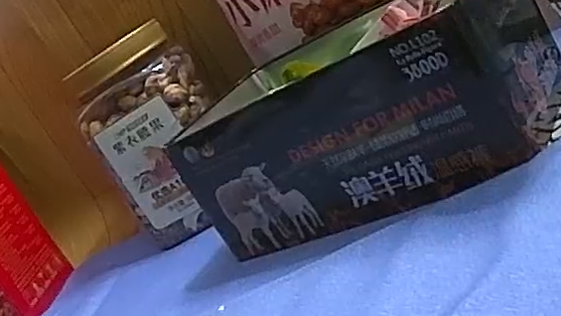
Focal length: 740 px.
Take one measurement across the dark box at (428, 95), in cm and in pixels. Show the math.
Physical span ~ 22.1 cm
Edge pixels: (204, 208), (551, 34)
Span in the image = sqrt((551 - 204)**2 + (208 - 34)**2) = 388 px
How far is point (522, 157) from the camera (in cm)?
32.6
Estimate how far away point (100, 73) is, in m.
0.533
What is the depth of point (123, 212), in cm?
66.9
